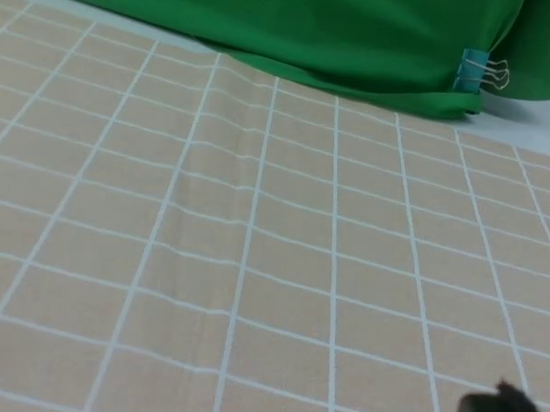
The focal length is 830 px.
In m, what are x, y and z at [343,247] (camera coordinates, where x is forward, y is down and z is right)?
(0.436, 0.022, 0.036)

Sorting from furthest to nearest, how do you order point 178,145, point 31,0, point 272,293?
point 31,0, point 178,145, point 272,293

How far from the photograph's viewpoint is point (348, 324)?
383 mm

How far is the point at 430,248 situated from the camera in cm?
46.0

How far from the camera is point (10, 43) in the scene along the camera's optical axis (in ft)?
1.74

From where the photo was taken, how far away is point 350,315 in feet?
1.27

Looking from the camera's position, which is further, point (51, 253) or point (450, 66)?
point (450, 66)

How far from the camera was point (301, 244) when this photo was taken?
16.88 inches

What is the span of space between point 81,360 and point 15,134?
0.552 feet

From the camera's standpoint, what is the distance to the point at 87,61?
53.7 centimetres

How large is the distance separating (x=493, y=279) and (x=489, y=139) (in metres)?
0.19

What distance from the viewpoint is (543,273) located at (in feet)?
1.54

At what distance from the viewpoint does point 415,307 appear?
1.339 feet

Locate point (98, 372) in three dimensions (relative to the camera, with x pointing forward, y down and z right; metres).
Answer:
(0.317, 0.064, -0.068)

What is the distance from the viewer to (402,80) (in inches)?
24.71

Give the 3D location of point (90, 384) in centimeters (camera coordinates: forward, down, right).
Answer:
(31.0, 6.7, -6.9)

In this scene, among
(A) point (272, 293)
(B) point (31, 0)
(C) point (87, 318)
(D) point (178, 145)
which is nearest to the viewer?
(C) point (87, 318)

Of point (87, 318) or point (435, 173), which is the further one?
point (435, 173)

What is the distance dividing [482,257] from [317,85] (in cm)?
20.1

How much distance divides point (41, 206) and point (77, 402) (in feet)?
0.41

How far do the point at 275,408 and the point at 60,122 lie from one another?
22.3cm

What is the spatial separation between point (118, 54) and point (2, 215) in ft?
0.69

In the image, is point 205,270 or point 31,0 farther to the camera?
point 31,0
